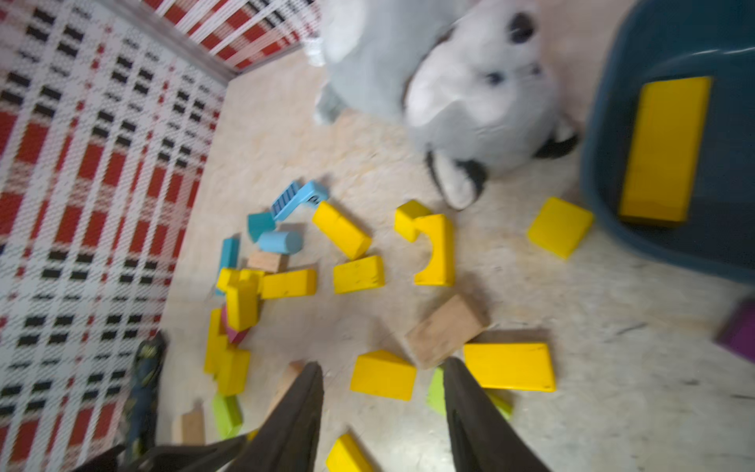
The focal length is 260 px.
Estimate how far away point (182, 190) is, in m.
0.629
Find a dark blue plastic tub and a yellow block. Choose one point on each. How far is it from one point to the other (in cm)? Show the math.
Dark blue plastic tub: at (690, 38), depth: about 17.2 cm
Yellow block: at (669, 123), depth: about 17.0 cm
Difference in the image plane: about 5.5 cm
Depth difference = 17.2 - 17.0 = 0.2 cm
Straight-line distance = sqrt(difference in the image plane^2 + depth difference^2) = sqrt(5.5^2 + 0.2^2) = 5.5 cm
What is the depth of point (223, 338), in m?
0.398
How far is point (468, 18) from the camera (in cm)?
17.6
